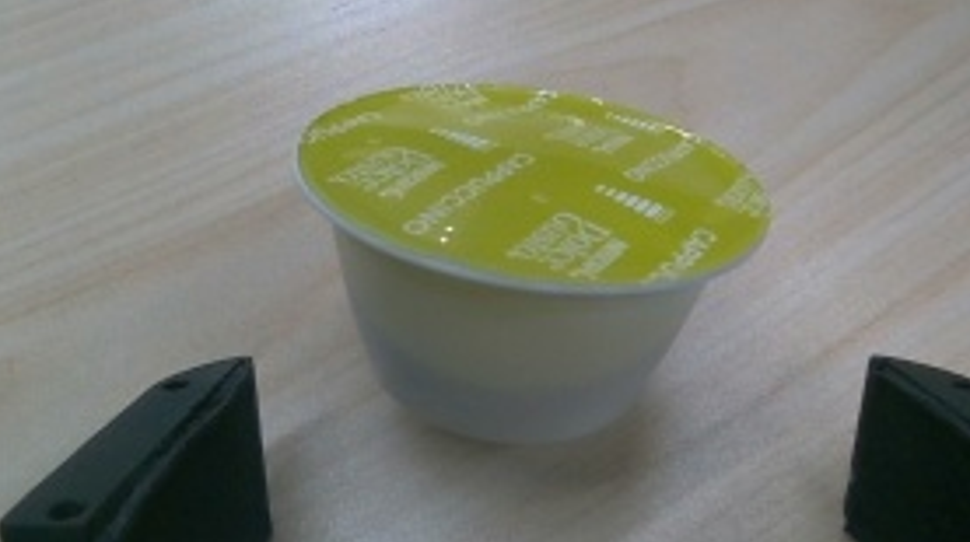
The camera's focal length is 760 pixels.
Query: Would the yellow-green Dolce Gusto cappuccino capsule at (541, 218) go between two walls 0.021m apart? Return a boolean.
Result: False
